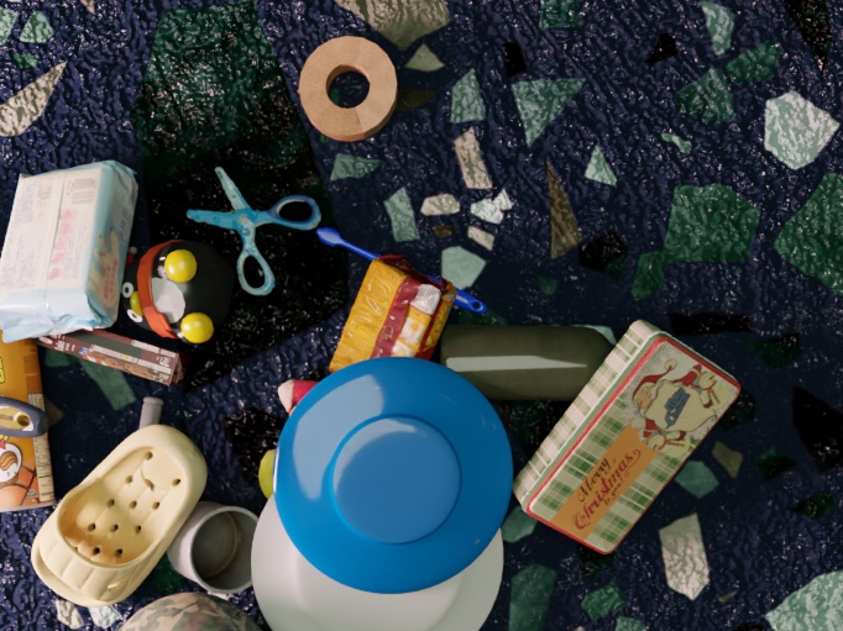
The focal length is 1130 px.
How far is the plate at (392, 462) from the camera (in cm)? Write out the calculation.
Edges: (274, 475), (512, 475)
Physical size ≈ 21.9 cm
Size in the image = 512 − 274 = 238 px
Distance = focal length × physical size / size in the image = 1130 × 21.9 / 238 = 104.0 cm
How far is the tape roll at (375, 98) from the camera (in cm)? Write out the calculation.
Edges: (347, 35), (347, 142)
Physical size ≈ 10.3 cm
Size in the image = 142 − 35 = 107 px
Distance = focal length × physical size / size in the image = 1130 × 10.3 / 107 = 108.8 cm
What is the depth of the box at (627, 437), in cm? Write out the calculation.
Edges: (689, 347), (552, 529)
Physical size ≈ 20.9 cm
Size in the image = √((689 − 552)² + (529 − 347)²) = 228 px
Distance = focal length × physical size / size in the image = 1130 × 20.9 / 228 = 103.6 cm
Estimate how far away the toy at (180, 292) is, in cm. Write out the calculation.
Edges: (124, 287), (235, 287)
Physical size ≈ 10.8 cm
Size in the image = 235 − 124 = 111 px
Distance = focal length × physical size / size in the image = 1130 × 10.8 / 111 = 109.9 cm
